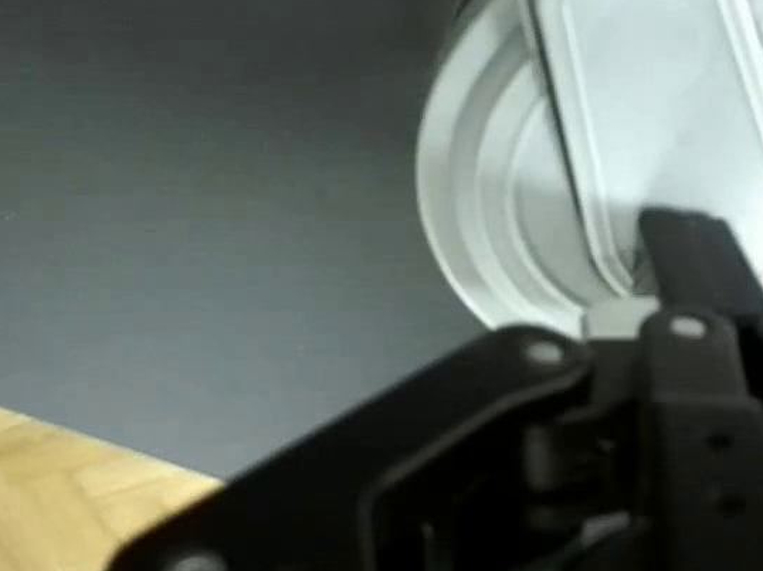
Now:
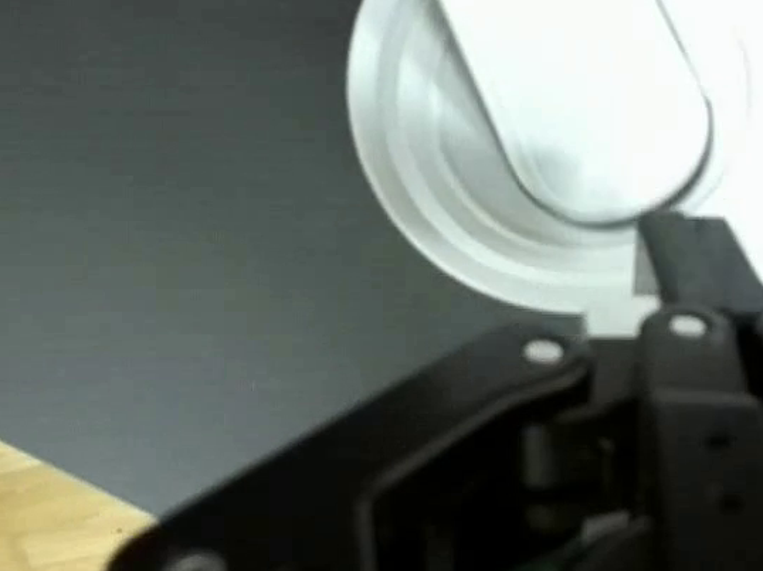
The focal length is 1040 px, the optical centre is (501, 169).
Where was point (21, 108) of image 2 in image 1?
[23, 96]
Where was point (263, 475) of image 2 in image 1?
on the gripper
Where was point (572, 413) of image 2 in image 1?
on the gripper
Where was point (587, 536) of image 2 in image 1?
on the gripper
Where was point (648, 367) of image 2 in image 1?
on the gripper
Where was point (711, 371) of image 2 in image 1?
on the gripper
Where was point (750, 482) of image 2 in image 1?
on the gripper
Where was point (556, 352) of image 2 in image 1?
on the gripper
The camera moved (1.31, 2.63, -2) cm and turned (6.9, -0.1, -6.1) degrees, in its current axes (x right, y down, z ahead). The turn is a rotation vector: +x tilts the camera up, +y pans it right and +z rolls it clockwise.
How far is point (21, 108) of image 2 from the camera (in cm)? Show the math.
Same point in image 1: (23, 96)
Lens distortion: small
Corrected for the turn = (23, 96) rotated by (-6.9, 0.1, 6.1) degrees = (31, 171)
Disparity in y = 171 - 108 = 63 px
Pixels from centre = 171 - 169 = 2 px
Depth = (focal length · move down - pixels from centre · move ahead) / disparity = (1040 · 2.63 - 2 · (-2)) / 63 = (2735.2 - (-4)) / 63 = 2739.2 / 63 = 43.5 cm
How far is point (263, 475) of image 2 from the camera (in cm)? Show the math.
Same point in image 1: it moves with the camera, so can't triangulate
Estimated depth ≈ 9.8 cm
